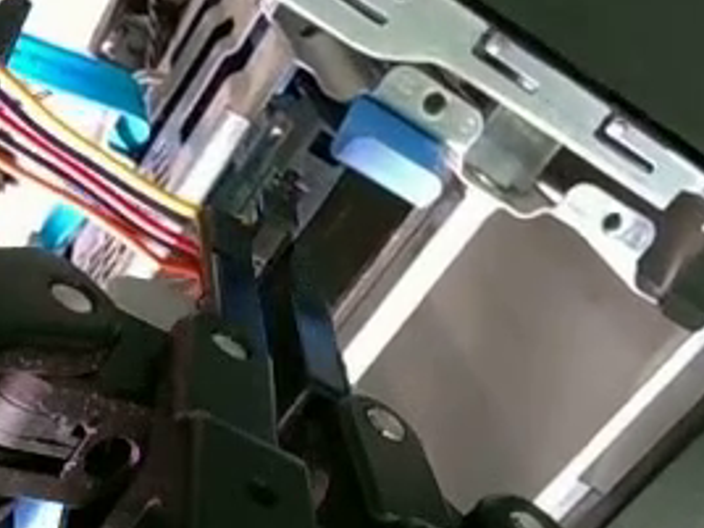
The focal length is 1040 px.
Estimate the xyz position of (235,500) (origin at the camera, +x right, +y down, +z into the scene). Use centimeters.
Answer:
(-1.0, 2.1, 9.0)

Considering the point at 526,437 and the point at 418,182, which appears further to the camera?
the point at 526,437

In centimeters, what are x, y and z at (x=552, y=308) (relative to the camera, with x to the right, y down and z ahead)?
(4.5, 1.1, 24.9)

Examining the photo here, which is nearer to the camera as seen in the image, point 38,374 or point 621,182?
point 38,374

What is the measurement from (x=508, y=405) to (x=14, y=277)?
0.158 meters

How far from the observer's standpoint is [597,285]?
0.775ft

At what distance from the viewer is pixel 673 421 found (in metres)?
0.181

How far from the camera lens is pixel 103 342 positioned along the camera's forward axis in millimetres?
112

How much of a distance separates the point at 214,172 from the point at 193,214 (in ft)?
0.035

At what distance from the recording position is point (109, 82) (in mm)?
199

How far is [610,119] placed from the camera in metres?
0.156

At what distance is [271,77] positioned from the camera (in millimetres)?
173

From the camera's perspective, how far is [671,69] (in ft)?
0.494

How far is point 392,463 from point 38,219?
0.705 ft

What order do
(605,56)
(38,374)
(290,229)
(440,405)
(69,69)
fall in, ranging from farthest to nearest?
(440,405) > (69,69) > (290,229) > (605,56) > (38,374)

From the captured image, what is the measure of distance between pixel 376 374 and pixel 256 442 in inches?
8.37

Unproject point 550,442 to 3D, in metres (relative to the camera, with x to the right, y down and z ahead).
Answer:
(0.041, 0.038, 0.225)

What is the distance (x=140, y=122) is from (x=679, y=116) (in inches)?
4.32

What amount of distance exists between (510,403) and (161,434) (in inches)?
6.10

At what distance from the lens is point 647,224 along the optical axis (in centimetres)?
17.6

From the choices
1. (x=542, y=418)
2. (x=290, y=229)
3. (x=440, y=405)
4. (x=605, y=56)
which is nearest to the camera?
(x=605, y=56)

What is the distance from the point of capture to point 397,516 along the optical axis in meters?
0.110

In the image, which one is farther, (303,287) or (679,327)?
(679,327)
